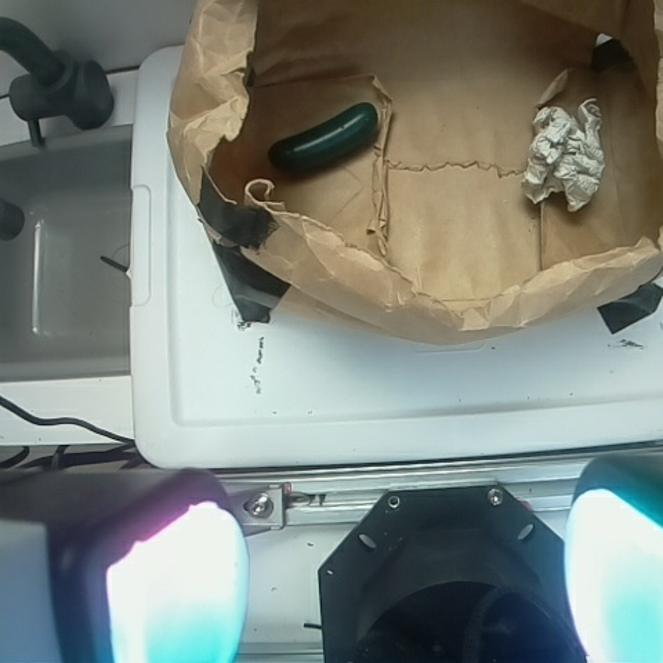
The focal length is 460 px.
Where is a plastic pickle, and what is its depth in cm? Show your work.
Position in the image: (326, 138)
Edge pixels: (277, 167), (379, 118)
Apparent size = √((379 − 277)² + (167 − 118)²) = 113 px
Real size ≈ 7.3 cm
Depth = focal length × real size ÷ apparent size = 460 × 7.3 ÷ 113 = 29.7 cm
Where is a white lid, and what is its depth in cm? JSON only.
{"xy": [452, 394], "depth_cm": 28.6}
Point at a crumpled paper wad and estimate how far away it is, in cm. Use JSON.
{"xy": [564, 155], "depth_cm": 26.2}
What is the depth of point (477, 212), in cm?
29.9
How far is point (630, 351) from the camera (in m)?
0.286
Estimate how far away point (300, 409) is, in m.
0.288
